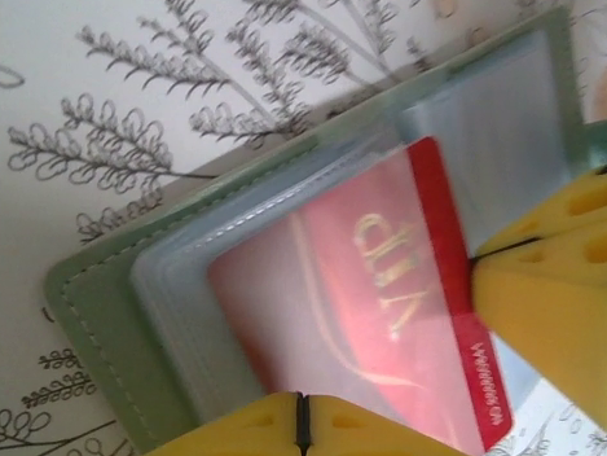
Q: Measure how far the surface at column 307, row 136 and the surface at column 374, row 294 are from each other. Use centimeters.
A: 3.7 cm.
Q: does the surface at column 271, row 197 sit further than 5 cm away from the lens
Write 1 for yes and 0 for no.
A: 1
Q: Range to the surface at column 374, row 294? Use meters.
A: 0.111 m.
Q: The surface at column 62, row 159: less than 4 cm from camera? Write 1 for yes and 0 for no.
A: 0
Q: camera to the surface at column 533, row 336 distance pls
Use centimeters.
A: 10.4 cm.
